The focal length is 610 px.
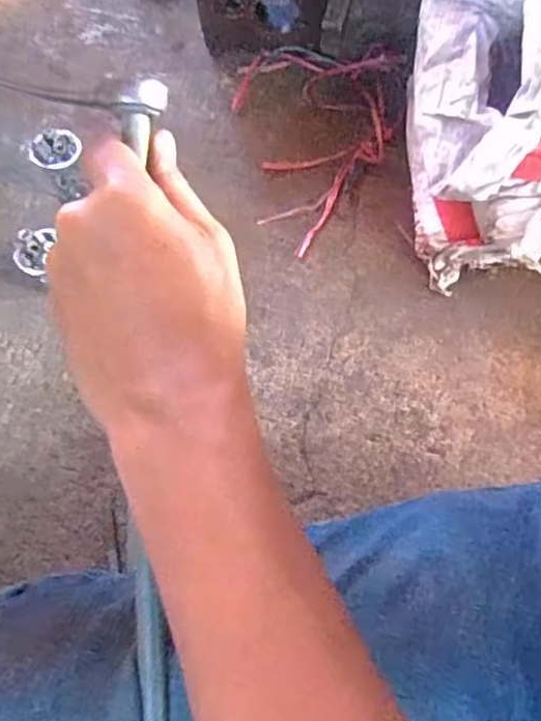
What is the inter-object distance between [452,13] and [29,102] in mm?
694

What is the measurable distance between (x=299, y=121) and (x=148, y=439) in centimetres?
89.8

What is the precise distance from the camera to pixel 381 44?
99.0cm

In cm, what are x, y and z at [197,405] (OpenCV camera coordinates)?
(-2.6, 1.6, 21.3)

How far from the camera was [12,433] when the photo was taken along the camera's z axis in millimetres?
803

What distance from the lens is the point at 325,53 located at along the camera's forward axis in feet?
3.31

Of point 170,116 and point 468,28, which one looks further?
point 170,116

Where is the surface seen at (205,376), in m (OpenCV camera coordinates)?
(-0.023, 0.006, 0.218)

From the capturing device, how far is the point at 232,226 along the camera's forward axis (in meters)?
0.92

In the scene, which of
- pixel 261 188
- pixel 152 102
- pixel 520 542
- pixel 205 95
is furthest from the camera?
pixel 205 95

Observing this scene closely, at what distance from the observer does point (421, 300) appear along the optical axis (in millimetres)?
843

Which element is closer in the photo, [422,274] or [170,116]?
[422,274]

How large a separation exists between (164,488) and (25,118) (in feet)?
3.33

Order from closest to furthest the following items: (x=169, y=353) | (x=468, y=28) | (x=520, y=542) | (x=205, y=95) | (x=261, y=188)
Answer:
(x=169, y=353) < (x=520, y=542) < (x=468, y=28) < (x=261, y=188) < (x=205, y=95)

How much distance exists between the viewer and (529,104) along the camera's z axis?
0.68 m

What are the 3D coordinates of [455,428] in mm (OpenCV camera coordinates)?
(232, 85, 763)

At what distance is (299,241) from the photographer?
89.6cm

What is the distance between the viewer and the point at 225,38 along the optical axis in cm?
104.4

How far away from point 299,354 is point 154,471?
61.8cm

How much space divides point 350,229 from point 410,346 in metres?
0.21

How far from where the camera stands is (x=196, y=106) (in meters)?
1.04

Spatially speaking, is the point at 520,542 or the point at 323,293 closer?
the point at 520,542

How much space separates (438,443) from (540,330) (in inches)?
8.57
